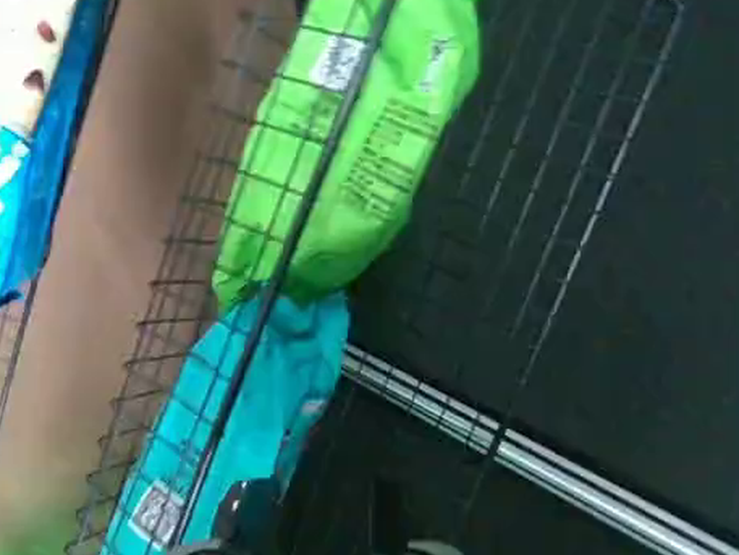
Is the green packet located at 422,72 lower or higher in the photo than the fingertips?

higher

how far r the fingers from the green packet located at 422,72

approximately 12.1 centimeters

